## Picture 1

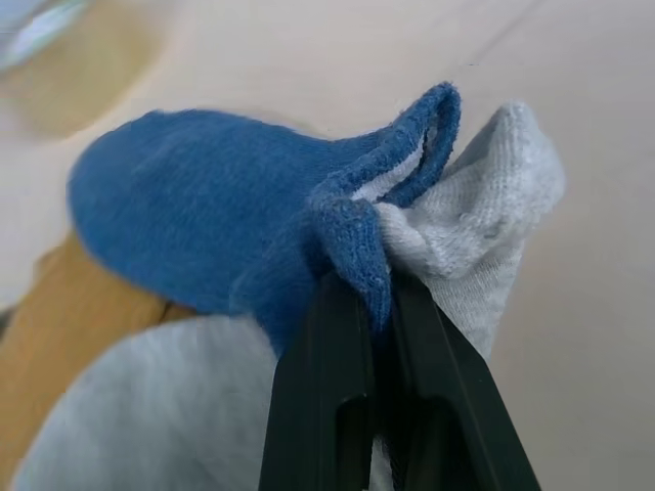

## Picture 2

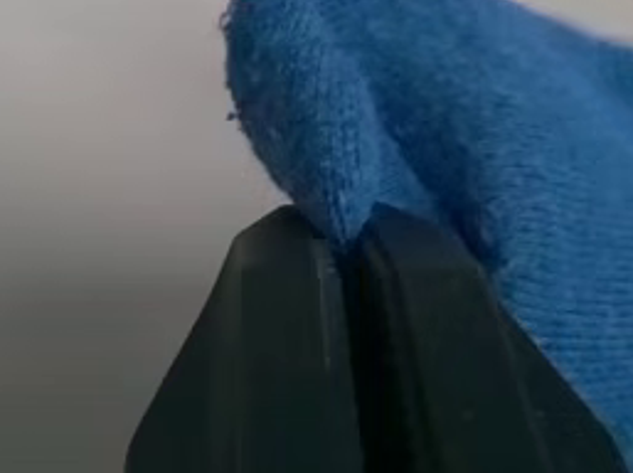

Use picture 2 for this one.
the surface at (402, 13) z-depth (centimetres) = 10.7
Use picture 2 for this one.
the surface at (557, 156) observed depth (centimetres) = 10.9
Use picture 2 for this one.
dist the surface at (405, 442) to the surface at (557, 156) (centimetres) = 5.3
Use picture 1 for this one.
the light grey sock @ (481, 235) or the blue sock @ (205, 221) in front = light grey sock
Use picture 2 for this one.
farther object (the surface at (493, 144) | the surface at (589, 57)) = surface at (589, 57)
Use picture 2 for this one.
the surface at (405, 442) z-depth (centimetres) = 6.6
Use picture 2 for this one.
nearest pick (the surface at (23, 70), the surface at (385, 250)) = surface at (385, 250)
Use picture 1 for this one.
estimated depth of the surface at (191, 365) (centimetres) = 11.1
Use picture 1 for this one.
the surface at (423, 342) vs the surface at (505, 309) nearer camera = surface at (423, 342)
